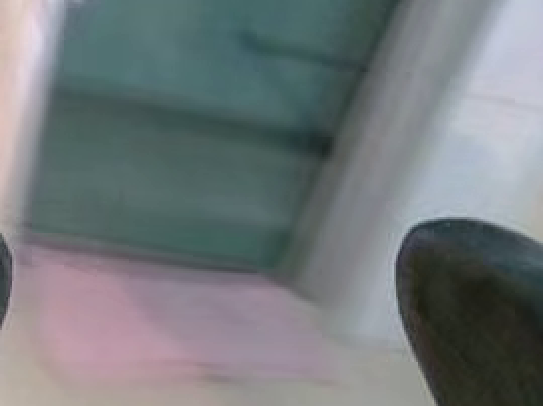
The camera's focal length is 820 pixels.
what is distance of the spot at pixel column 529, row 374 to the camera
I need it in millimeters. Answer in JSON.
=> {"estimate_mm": 76}
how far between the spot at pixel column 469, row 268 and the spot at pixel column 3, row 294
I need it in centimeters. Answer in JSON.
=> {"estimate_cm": 5.4}
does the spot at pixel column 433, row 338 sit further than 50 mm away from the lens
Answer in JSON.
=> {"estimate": true}
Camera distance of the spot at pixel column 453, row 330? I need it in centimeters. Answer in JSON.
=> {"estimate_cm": 9.1}
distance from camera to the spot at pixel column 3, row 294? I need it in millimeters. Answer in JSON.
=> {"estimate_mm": 97}
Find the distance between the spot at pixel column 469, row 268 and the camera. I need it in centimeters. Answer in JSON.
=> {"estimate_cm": 8.9}
